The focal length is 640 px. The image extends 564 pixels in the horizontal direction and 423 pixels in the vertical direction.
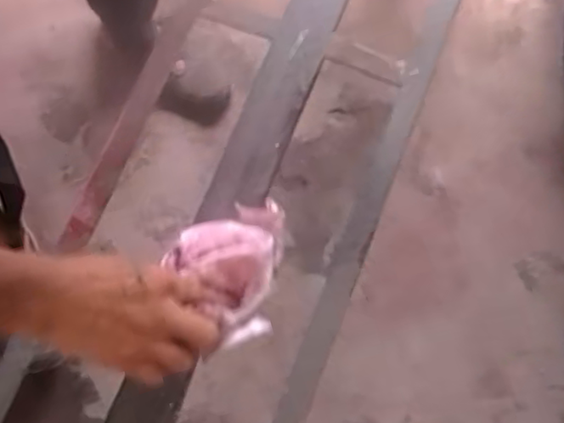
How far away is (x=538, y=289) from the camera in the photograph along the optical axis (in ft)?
3.569

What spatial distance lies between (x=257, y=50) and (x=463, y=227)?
474mm

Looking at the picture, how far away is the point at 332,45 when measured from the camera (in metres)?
0.643

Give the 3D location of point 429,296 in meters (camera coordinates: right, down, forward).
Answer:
(0.245, 0.141, 1.080)

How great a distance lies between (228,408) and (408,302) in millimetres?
342

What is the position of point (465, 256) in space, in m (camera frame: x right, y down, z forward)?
(0.312, 0.076, 1.101)

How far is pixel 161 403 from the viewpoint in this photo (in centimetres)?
56.4

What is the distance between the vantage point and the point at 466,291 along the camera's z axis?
1.087 meters

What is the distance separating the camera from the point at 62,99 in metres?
1.155

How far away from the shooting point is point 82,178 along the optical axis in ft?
3.640

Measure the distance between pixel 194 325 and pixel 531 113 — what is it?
2.851 ft

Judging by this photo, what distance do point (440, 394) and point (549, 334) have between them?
8.35 inches

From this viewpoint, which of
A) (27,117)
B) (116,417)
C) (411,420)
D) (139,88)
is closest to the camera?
(116,417)

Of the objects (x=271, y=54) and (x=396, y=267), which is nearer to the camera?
(x=271, y=54)

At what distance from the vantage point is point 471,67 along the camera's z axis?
1.184 m

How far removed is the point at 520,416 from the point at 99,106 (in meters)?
0.881

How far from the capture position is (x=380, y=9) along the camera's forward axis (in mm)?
1236

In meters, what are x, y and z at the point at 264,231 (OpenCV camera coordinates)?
(-0.015, 0.017, 0.564)

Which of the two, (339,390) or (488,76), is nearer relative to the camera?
(339,390)

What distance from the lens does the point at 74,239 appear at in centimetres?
58.8

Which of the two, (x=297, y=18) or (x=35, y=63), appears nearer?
(x=297, y=18)

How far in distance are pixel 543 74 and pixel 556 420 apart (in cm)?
59.6

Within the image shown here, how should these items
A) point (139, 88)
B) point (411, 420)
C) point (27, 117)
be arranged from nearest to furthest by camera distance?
point (139, 88) → point (411, 420) → point (27, 117)
